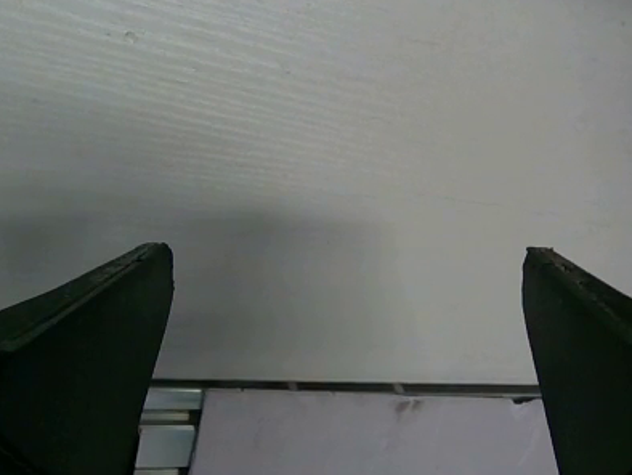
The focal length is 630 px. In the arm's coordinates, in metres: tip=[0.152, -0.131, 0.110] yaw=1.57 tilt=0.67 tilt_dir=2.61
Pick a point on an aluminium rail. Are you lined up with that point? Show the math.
Aluminium rail: at (162, 464)
Spot straight below the gripper: (254, 155)
Error right in the picture: about -0.048 m
Error up in the picture: about -0.133 m
Picture right, in the arm's axes = (cos(yaw), sin(yaw)) = (cos(1.57), sin(1.57)) = (0.001, 1.000)
Picture up, in the arm's axes = (-sin(yaw), cos(yaw)) = (-1.000, 0.001)
Move = error right * picture right + error up * picture up = -0.048 * (0.001, 1.000) + (-0.133) * (-1.000, 0.001) = (0.133, -0.048) m
Goal = tip + move = (0.152, -0.131) + (0.133, -0.048) = (0.285, -0.179) m
Length of the move = sqrt(0.133^2 + (-0.048)^2) = 0.141 m
Lined up (within 0.02 m)? 0.141 >= 0.02, so no
